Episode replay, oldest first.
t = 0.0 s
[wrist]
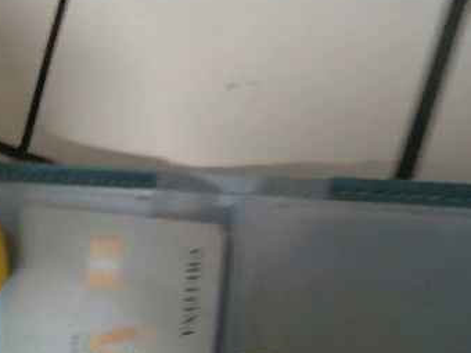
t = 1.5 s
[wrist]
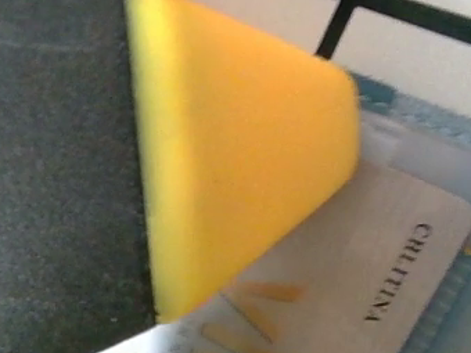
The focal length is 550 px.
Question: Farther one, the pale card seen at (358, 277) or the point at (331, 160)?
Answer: the pale card seen at (358, 277)

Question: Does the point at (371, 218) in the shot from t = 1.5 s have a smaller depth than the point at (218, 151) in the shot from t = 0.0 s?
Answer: yes

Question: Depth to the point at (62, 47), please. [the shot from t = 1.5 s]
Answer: about 53 mm

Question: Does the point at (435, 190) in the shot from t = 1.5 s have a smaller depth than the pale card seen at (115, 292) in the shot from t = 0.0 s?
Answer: yes

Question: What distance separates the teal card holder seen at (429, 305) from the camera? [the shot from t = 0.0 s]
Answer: about 98 mm

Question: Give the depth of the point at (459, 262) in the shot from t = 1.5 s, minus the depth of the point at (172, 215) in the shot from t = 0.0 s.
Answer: -24 mm

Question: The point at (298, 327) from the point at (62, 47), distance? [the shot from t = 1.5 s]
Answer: about 78 mm

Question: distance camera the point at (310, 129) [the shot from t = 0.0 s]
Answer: about 115 mm

